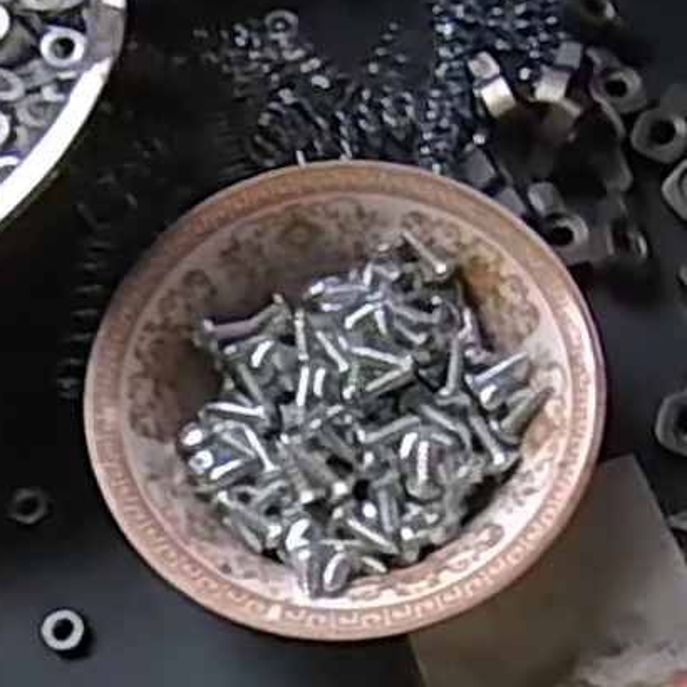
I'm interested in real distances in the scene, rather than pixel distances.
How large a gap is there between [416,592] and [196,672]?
7.2cm

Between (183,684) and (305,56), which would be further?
(305,56)

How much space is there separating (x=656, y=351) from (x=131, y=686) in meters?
0.168

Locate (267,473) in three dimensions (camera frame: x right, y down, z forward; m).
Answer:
(-0.019, 0.032, 0.303)

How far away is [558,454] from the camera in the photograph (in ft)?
0.942

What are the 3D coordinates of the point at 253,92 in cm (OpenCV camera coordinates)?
(-2.7, -7.5, 36.4)

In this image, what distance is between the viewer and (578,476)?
0.281m

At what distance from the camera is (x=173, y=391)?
0.312 m

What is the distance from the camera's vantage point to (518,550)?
276mm

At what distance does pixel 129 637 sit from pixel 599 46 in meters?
0.223

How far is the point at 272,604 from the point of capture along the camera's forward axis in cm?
27.4

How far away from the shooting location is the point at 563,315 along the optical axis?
30.1 cm

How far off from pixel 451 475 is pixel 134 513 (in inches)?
2.96

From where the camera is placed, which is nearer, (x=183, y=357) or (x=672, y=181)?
(x=183, y=357)

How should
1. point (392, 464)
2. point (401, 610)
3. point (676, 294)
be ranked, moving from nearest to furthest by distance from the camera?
point (401, 610) < point (392, 464) < point (676, 294)

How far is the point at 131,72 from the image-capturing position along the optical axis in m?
0.371

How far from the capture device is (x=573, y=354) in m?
0.297

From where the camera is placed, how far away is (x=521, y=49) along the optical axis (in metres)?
0.375

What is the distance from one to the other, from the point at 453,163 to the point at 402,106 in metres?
0.025

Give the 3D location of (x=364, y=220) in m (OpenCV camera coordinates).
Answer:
(0.006, -0.033, 0.322)

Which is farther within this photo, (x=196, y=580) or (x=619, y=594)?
(x=619, y=594)

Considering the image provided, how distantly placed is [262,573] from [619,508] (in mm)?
97

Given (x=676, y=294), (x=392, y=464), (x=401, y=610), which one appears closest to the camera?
(x=401, y=610)
